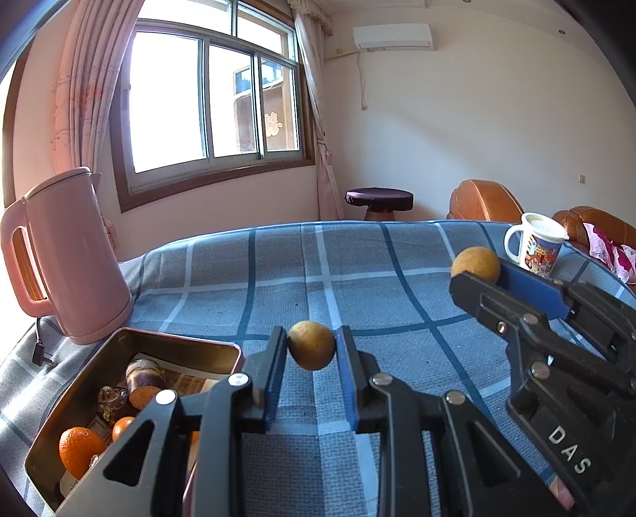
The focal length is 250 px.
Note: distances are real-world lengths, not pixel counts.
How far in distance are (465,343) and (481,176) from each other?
2.422 meters

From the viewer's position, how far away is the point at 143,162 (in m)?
0.897

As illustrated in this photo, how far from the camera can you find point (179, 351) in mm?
190

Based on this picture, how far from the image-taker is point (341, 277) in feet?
1.085

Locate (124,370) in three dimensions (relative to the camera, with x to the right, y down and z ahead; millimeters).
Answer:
(-196, 103, 183)

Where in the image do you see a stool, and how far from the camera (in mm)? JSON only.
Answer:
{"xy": [378, 203], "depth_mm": 1898}

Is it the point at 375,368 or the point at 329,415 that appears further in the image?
the point at 329,415

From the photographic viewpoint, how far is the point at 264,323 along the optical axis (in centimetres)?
26.7

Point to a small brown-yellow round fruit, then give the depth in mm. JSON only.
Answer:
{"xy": [311, 345], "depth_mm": 113}

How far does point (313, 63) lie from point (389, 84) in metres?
0.783

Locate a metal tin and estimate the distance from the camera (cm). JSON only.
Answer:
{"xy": [223, 350], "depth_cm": 17.9}

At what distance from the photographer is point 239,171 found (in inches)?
54.59

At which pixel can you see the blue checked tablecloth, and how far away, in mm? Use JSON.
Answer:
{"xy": [357, 271], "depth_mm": 337}

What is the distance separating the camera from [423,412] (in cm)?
6.4

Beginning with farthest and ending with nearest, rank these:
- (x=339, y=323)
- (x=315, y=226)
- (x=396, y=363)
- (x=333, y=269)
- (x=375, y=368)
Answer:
(x=315, y=226)
(x=333, y=269)
(x=339, y=323)
(x=396, y=363)
(x=375, y=368)

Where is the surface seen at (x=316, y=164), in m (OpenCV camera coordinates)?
(0.051, -1.059, 2.220)

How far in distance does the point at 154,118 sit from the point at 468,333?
1443 millimetres

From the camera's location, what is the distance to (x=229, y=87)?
4.067ft

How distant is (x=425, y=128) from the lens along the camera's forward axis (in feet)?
6.109

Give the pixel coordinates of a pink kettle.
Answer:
[69, 259]

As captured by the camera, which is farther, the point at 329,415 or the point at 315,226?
the point at 315,226

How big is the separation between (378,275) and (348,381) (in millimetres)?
263
